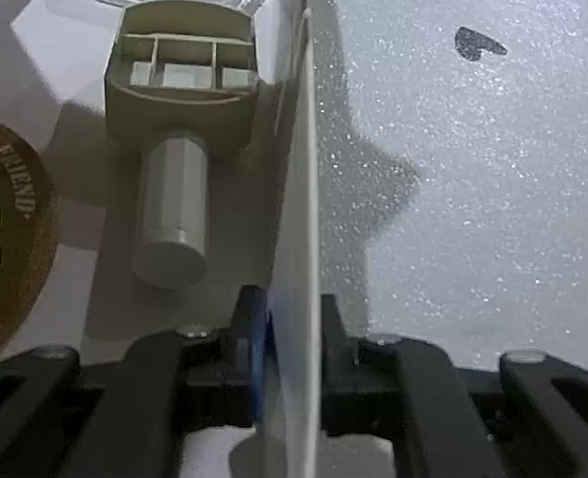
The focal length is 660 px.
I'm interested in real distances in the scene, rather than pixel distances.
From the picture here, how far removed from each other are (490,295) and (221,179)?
0.091 metres

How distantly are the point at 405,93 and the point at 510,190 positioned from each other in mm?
58

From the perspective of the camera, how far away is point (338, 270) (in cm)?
19.4

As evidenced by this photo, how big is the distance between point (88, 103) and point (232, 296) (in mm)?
91

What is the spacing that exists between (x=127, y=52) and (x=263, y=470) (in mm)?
138

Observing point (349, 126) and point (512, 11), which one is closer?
point (349, 126)

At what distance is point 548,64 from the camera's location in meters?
0.276

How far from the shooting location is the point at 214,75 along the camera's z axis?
20.7 centimetres

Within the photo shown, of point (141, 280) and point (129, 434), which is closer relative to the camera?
point (129, 434)

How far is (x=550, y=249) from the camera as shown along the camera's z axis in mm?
209

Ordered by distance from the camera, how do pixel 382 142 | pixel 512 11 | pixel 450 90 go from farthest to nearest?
1. pixel 512 11
2. pixel 450 90
3. pixel 382 142

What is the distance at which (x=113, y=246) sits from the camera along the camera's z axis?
0.184 m

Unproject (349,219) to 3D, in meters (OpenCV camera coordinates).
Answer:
(0.018, -0.006, 0.207)

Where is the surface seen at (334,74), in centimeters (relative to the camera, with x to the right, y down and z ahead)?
(1.6, -6.4, 25.1)

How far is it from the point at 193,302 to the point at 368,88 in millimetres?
117

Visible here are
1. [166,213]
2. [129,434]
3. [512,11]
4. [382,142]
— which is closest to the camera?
[129,434]

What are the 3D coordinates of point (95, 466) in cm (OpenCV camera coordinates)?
(-1.9, 2.3, 6.0)

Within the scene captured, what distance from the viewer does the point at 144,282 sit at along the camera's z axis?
179 mm

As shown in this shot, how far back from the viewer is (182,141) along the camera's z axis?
7.35 inches

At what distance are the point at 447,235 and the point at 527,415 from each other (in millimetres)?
136

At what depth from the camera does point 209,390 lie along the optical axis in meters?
0.096

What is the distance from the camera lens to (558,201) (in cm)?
22.4

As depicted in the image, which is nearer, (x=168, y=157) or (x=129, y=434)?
(x=129, y=434)
